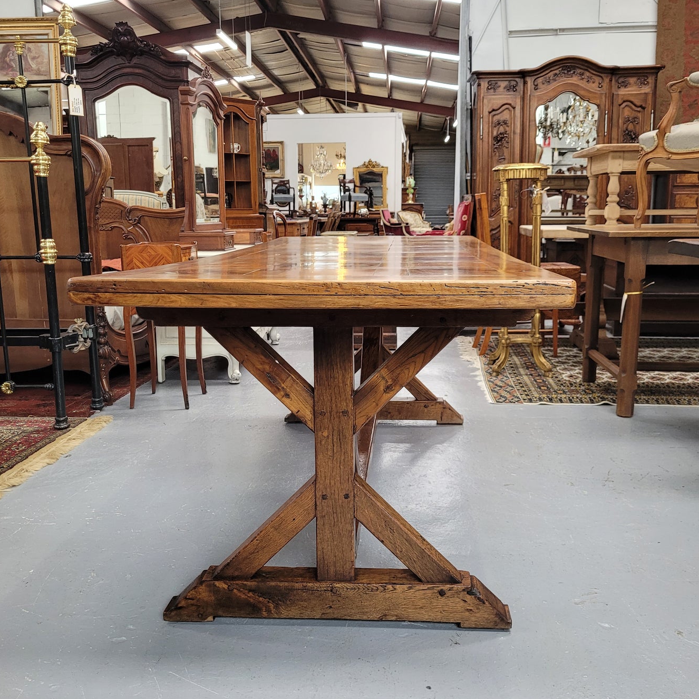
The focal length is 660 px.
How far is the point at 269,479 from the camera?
2519mm

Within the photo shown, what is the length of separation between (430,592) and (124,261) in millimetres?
2523

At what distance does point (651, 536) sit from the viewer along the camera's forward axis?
204cm

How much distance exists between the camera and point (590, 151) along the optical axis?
12.5 ft

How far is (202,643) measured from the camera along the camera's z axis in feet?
5.09

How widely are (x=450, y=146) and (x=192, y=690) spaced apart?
25.1 meters

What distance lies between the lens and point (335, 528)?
1.63m

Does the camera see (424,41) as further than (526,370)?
Yes

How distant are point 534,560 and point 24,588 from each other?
1422 millimetres

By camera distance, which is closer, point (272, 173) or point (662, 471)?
point (662, 471)

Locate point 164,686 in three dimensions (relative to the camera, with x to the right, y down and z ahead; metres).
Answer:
(-0.40, 0.72, 1.40)

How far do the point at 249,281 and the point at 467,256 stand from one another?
0.93 m

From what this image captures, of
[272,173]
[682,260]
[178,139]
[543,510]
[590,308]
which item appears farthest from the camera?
[272,173]

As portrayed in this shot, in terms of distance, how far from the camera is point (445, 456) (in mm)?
2776

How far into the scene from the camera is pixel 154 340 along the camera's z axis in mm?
3786

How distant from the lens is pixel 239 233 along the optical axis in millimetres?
6027

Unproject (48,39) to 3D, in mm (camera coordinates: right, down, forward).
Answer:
(-1714, -1768, 3708)

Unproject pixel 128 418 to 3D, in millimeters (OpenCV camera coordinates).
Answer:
(-1121, 348, 3319)

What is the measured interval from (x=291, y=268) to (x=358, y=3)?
35.5ft

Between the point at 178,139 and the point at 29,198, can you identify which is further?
the point at 178,139

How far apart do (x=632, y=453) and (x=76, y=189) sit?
2.89 metres

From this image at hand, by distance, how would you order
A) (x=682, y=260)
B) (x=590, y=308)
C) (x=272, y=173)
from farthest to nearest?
(x=272, y=173) → (x=590, y=308) → (x=682, y=260)

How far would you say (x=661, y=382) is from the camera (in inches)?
156
